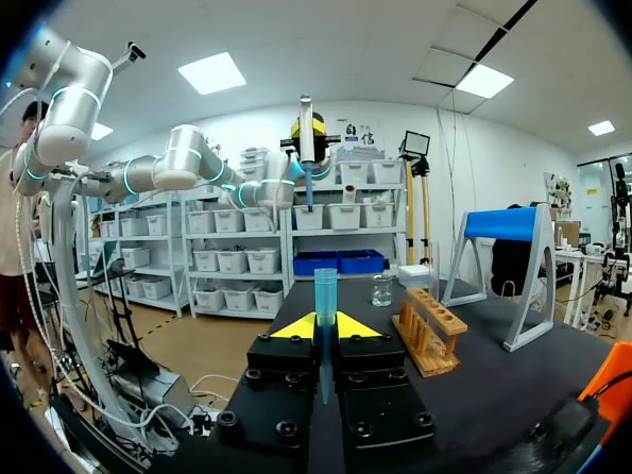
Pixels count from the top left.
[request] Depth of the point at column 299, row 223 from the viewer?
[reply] 7.0 feet.
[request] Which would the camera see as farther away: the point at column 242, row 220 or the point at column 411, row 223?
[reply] The point at column 242, row 220.
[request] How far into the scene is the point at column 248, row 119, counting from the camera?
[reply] 8.6 feet.
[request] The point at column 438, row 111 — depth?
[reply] 8.0 feet.
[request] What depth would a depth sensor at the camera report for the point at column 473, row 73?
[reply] 4.9 feet.
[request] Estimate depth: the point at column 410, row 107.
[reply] 8.1 feet.
